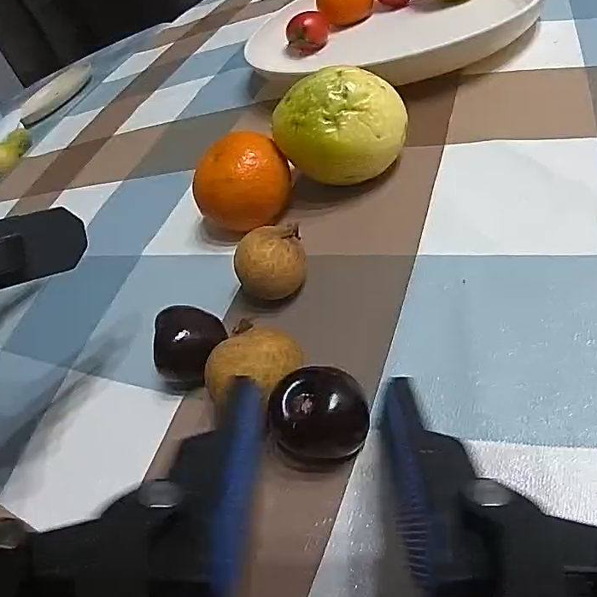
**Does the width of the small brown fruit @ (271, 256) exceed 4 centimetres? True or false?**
False

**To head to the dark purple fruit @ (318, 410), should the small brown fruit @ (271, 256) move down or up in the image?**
Down

